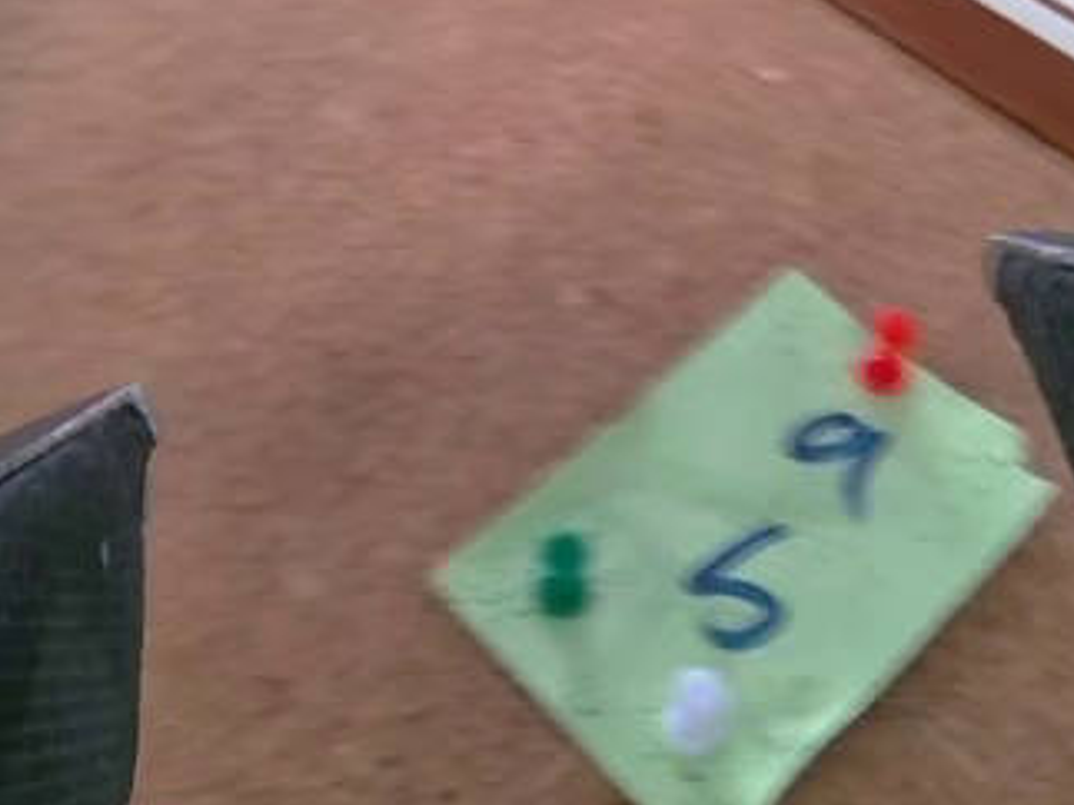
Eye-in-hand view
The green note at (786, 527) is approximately 5.1 centimeters in width.
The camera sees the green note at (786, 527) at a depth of 18.9 centimeters.
